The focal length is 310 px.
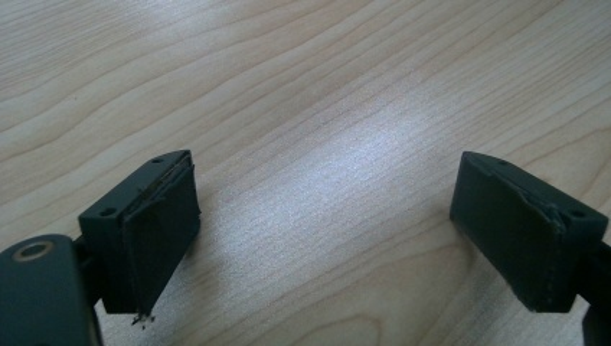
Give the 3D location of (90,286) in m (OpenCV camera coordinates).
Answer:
(-0.044, 0.023, 0.063)

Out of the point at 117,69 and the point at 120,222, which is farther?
the point at 117,69

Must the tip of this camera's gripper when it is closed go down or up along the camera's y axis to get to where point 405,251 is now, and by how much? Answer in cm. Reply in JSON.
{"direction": "down", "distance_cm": 2.3}

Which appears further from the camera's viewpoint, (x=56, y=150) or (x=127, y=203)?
(x=56, y=150)

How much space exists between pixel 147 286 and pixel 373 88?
103 millimetres

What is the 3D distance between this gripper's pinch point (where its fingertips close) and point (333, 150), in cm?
1.1

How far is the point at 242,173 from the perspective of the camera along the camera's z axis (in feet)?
0.363

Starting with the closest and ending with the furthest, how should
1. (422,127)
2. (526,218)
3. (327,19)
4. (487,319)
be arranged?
(526,218) < (487,319) < (422,127) < (327,19)

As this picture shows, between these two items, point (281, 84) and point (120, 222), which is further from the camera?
point (281, 84)

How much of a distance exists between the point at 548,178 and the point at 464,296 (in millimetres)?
55

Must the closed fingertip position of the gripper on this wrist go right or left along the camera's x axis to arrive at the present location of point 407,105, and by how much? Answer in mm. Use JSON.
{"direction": "right", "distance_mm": 30}

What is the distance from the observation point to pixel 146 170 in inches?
3.14

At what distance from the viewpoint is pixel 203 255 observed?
0.099 metres

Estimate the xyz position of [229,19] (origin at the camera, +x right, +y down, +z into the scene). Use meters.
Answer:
(-0.034, -0.069, 0.140)

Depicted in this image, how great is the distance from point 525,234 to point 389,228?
45mm

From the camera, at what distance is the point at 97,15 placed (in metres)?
0.140

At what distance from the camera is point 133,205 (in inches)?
2.64

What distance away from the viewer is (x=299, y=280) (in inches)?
3.82

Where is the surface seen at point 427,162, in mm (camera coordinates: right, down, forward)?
(44, -4, 114)

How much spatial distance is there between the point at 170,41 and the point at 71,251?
0.104 m

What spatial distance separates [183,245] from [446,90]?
0.371 ft

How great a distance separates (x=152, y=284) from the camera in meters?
0.072

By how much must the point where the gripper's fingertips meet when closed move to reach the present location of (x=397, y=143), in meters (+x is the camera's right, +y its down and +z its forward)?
(0.024, -0.013, 0.005)

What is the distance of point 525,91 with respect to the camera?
0.127 meters

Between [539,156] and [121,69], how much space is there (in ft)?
0.548

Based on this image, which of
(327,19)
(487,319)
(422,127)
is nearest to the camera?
(487,319)

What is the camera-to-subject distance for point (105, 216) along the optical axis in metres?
0.061
